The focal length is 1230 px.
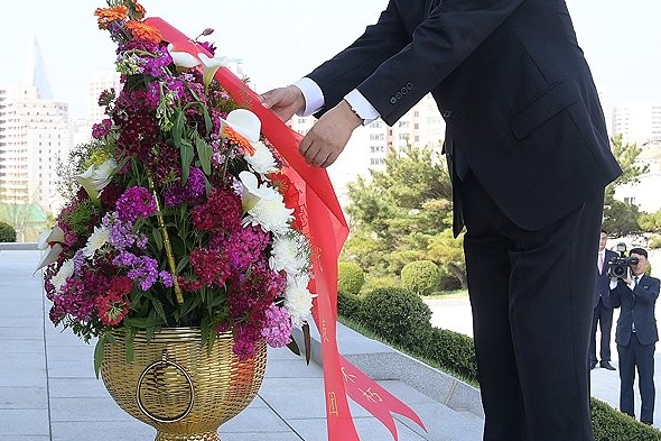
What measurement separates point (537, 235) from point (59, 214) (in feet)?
4.47

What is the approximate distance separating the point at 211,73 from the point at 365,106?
460 mm

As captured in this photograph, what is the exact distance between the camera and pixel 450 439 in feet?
17.1

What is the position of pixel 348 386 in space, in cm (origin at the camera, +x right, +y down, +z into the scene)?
(6, 54, 407)

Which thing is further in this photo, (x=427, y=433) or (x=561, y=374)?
(x=427, y=433)

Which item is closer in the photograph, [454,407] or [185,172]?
[185,172]

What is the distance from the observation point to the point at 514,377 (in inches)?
148

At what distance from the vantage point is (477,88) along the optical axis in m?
3.47

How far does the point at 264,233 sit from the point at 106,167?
18.6 inches

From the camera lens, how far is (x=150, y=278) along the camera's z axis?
330cm

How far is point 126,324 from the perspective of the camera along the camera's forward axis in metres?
3.42

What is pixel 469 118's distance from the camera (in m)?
3.51

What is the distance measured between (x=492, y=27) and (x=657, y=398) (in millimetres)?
13657

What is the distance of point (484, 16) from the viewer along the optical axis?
332cm

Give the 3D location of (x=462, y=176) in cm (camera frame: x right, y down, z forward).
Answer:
(39, -13, 367)

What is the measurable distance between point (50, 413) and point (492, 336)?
103 inches

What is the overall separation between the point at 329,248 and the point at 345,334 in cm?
426

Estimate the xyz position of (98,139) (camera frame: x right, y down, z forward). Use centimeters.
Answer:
(-66, -23, 351)

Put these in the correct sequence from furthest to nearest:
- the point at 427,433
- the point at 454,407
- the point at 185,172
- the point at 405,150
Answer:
the point at 405,150, the point at 454,407, the point at 427,433, the point at 185,172

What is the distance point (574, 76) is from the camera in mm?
3418

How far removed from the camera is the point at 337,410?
370 centimetres

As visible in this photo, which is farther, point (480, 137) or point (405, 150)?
point (405, 150)

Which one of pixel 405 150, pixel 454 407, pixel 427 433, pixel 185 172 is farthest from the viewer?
pixel 405 150
